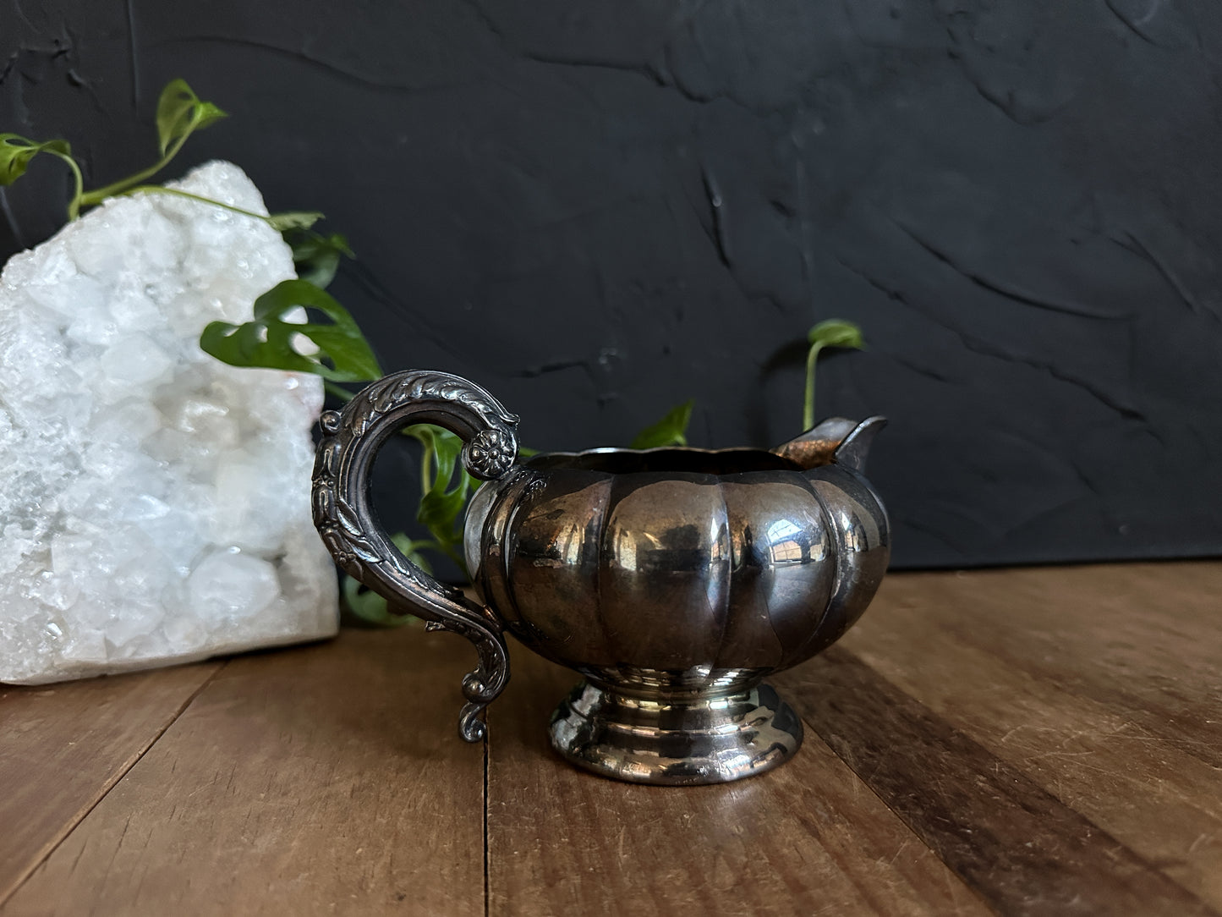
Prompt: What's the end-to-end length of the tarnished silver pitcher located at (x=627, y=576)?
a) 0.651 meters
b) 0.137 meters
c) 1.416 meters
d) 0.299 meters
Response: b

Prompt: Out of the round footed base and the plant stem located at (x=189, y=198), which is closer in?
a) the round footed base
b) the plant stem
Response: a

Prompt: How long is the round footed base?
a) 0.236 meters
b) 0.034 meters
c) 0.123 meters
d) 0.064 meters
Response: d

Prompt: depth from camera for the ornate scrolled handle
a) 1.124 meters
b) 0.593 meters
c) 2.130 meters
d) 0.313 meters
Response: d

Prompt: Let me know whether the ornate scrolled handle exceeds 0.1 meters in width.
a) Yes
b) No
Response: b

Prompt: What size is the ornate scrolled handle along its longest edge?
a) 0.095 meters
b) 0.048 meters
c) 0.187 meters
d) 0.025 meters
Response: a

